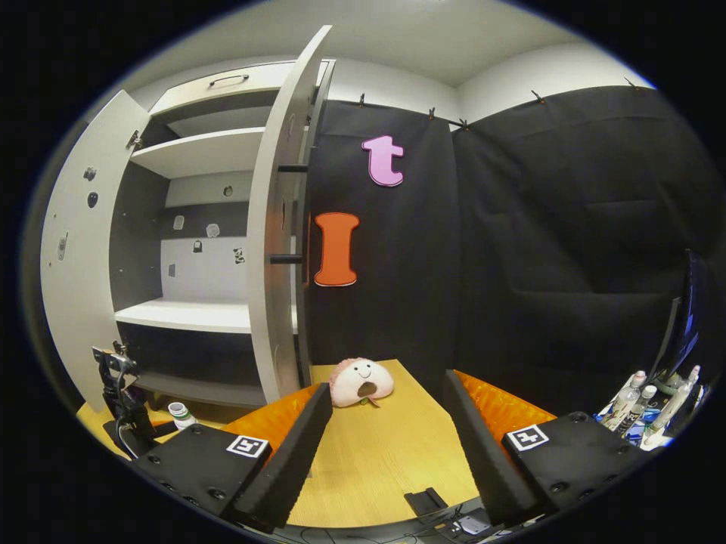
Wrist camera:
Is the separation between the spot at (327, 276) and the camera under 200 centimeters? (yes/no)
=> yes
Which of these is closer to the viewer: the spot at (336, 245) or the spot at (187, 246)? Reply in plain English.
=> Going with the spot at (187, 246).
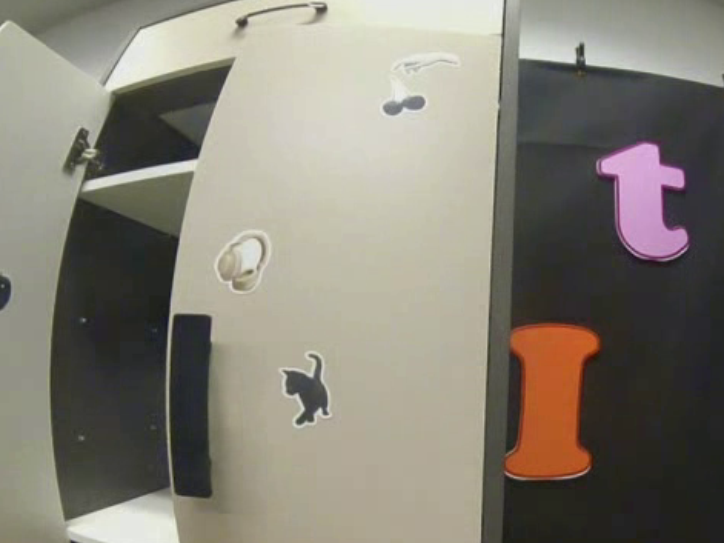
Is the separation between the spot at (289, 354) and the camera under 17 centimeters? (yes/no)
=> no
Which of these is closer to the viewer: the spot at (680, 437) or the spot at (363, 122)? Reply in plain English.
=> Going with the spot at (363, 122).
